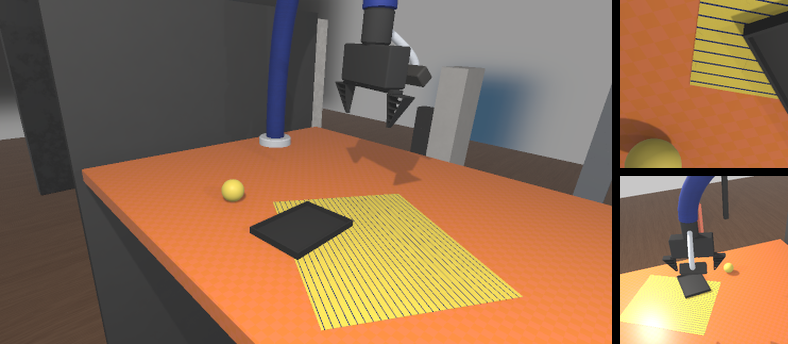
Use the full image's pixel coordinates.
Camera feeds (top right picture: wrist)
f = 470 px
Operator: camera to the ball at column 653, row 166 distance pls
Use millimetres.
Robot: 327 mm
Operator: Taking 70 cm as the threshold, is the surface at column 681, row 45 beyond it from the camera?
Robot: nope
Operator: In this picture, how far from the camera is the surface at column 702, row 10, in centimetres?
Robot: 26.8 cm
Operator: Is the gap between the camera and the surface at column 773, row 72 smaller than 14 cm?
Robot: nope
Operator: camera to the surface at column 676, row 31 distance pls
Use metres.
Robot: 0.282 m
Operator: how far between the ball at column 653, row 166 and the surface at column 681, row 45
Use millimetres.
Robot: 90 mm
